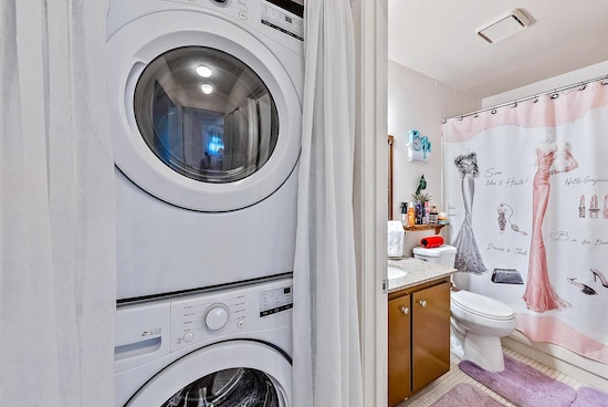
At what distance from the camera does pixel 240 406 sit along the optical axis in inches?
33.3

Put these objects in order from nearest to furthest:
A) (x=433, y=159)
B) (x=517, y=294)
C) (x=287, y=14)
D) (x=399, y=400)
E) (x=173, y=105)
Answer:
(x=173, y=105) < (x=287, y=14) < (x=399, y=400) < (x=517, y=294) < (x=433, y=159)

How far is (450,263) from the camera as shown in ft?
6.98

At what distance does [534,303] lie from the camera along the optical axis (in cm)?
186

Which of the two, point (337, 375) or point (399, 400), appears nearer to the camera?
point (337, 375)

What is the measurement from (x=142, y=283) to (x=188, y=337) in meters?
0.18

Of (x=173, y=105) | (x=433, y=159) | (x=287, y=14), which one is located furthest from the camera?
(x=433, y=159)

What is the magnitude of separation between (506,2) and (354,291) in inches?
74.9

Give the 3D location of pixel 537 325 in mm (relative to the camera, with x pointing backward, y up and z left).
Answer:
(-1862, -897, -1725)

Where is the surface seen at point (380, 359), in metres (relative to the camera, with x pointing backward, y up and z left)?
(-1.02, -0.61, -0.31)

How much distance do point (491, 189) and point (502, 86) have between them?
1.17 m

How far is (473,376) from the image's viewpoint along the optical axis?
1.76m

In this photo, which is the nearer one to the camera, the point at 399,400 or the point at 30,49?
the point at 30,49

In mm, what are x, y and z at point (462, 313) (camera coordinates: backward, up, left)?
(-1812, -777, -1129)

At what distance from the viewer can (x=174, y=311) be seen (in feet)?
2.21

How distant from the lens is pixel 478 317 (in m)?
1.73

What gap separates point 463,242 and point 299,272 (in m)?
2.10

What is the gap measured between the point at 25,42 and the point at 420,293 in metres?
1.70

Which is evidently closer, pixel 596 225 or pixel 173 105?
pixel 173 105

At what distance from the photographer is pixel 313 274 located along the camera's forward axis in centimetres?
88

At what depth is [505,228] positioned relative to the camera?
203cm

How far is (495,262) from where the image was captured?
6.85 feet

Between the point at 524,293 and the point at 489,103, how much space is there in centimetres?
197
